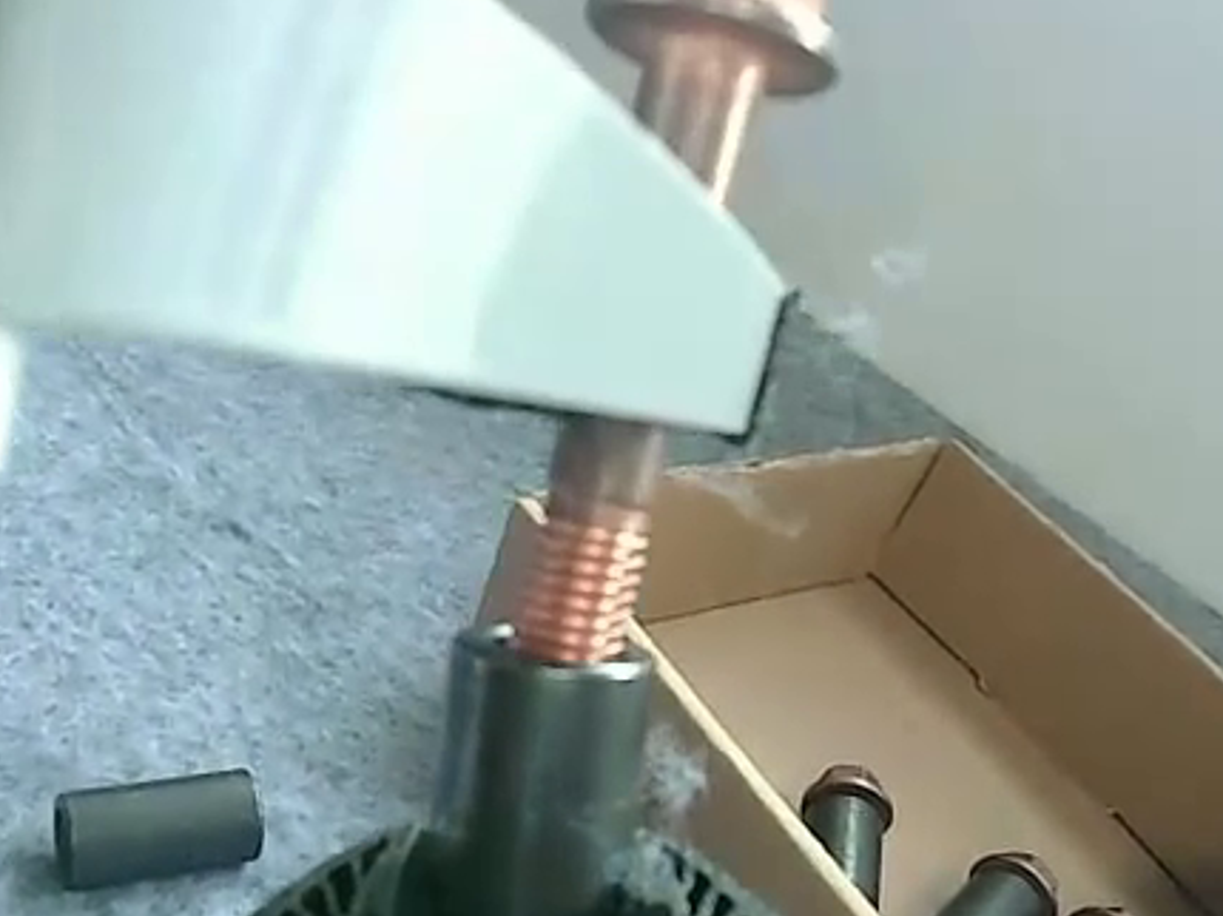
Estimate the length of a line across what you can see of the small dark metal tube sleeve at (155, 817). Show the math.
Physical span ≈ 1.7 cm
Edge pixels: (151, 783), (164, 876)
Apparent span = √((164 − 151)² + (876 − 783)²) = 94 px
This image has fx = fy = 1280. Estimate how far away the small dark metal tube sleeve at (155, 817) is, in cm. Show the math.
Depth = focal length × physical span / apparent span = 1280 × 1.7 / 94 = 23.1 cm
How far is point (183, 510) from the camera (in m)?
0.32
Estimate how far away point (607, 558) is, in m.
0.10
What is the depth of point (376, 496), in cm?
34.8
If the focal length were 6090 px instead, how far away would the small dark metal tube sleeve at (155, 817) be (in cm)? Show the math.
Depth = focal length × physical span / apparent span = 6090 × 1.7 / 94 = 110.1 cm
